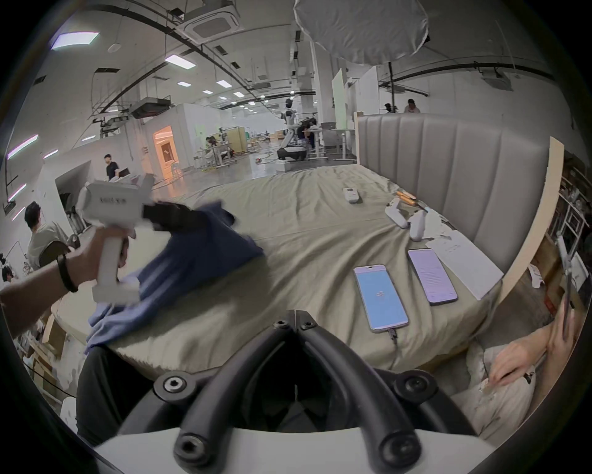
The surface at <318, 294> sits 0.325 m from the camera.
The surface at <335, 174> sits 0.957 m from the camera.
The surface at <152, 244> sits 0.560 m from the camera.
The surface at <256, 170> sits 3.797 m from the camera.
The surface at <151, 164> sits 5.390 m from the camera.
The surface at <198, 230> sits 0.300 m from the camera.
